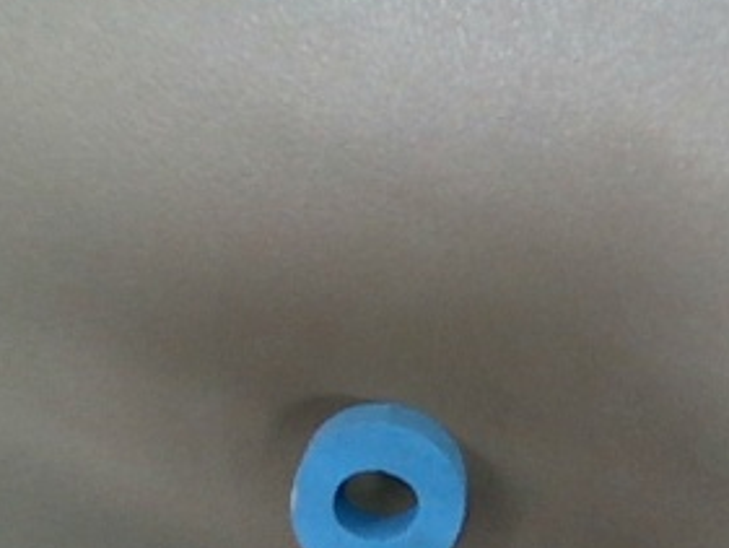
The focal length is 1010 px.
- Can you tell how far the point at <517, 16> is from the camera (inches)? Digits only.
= 5.1
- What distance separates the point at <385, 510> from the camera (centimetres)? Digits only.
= 14.2
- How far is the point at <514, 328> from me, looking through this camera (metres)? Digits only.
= 0.137
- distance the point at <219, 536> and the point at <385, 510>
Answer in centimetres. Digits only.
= 2.5
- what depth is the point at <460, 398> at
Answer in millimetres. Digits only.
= 140
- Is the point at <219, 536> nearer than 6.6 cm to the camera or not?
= No
